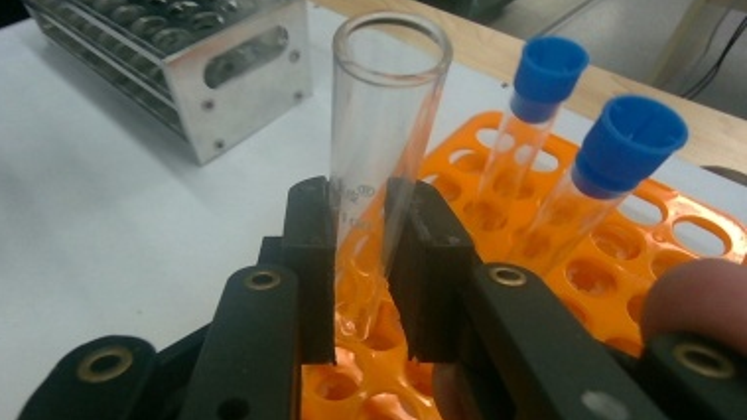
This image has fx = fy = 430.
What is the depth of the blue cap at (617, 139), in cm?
9.2
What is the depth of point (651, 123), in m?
0.089
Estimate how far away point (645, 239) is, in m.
0.165
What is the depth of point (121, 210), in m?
0.253
